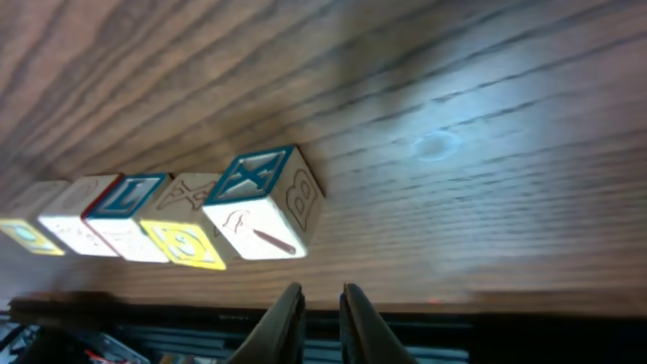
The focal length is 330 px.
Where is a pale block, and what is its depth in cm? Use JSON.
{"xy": [115, 213], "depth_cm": 14.0}
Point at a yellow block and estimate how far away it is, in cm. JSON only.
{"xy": [18, 229], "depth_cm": 17.0}
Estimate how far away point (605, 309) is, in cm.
14.1
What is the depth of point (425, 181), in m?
0.118
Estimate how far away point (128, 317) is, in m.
0.299
